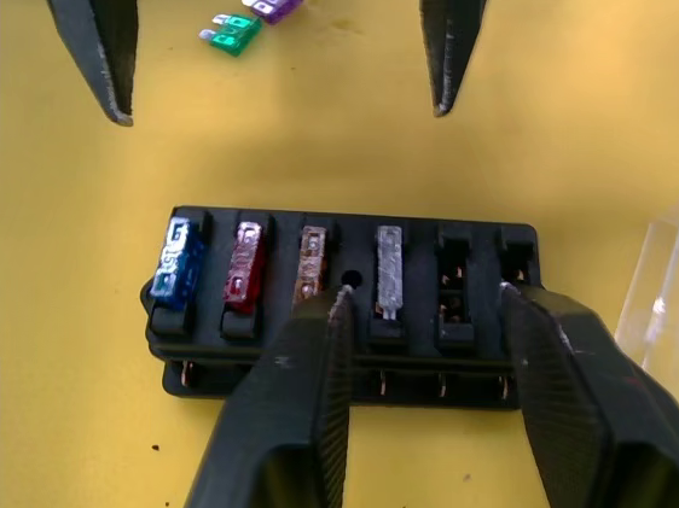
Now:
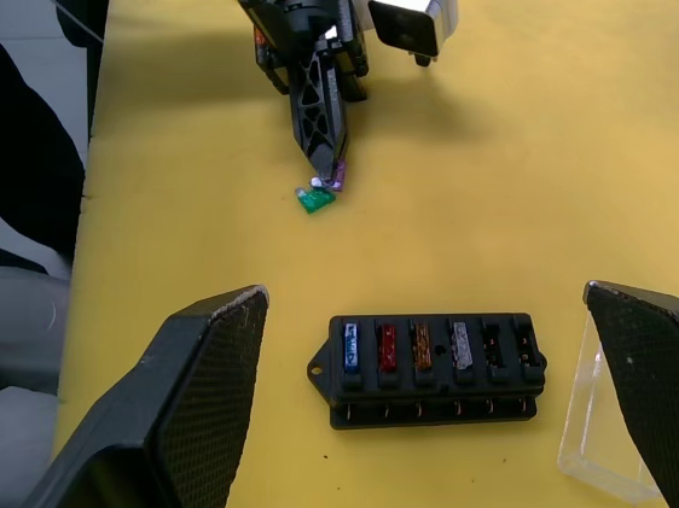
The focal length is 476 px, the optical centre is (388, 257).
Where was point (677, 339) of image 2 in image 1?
on the gripper
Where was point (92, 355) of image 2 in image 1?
out of view
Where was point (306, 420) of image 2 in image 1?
[134, 382]
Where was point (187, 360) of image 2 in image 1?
on the gripper
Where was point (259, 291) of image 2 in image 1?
on the gripper
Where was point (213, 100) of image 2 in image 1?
out of view
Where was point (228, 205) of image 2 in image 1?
hidden
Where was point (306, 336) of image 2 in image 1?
hidden
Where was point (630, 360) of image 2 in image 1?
on the gripper
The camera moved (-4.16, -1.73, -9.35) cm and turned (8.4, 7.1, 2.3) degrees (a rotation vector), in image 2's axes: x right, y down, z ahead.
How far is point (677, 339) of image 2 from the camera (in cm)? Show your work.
In image 1: it moves with the camera, so can't triangulate
Estimated depth ≈ 7.2 cm
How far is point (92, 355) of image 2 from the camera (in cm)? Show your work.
In image 1: out of view, so can't triangulate
Estimated depth ≈ 20.0 cm
